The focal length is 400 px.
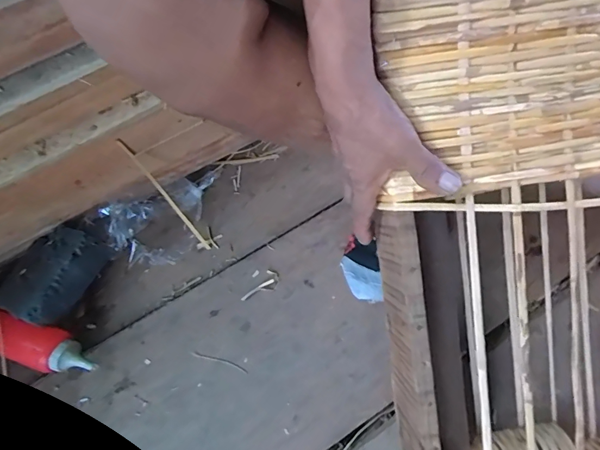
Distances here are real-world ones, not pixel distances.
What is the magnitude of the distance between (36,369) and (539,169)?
22.52 inches

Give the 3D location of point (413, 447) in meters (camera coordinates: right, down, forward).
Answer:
(0.102, 0.198, 0.354)

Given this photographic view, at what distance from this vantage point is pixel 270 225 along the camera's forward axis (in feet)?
1.87

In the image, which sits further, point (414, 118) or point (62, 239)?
point (62, 239)

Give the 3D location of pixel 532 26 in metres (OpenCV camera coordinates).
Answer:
(0.170, -0.145, 0.285)

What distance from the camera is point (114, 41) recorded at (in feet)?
0.74

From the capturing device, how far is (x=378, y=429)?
49.6 centimetres

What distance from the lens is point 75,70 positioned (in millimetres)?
354

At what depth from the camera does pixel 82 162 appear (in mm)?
425

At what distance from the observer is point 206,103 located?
0.935 feet

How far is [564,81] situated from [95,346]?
57.5 cm

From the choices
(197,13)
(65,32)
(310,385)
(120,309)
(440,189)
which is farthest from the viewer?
(120,309)

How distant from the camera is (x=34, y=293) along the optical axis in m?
0.48

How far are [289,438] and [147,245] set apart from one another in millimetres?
315

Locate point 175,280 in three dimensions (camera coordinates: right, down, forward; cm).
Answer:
(-16.8, 7.6, 54.9)

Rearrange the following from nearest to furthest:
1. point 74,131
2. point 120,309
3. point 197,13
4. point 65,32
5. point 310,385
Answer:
point 197,13 → point 65,32 → point 74,131 → point 310,385 → point 120,309

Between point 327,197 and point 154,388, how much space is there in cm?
33.8

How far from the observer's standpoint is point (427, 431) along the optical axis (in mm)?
336

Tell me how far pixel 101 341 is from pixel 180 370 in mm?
115

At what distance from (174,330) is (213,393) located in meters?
0.09

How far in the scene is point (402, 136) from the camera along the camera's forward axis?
28.7 centimetres

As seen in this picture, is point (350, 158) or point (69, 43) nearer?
point (350, 158)
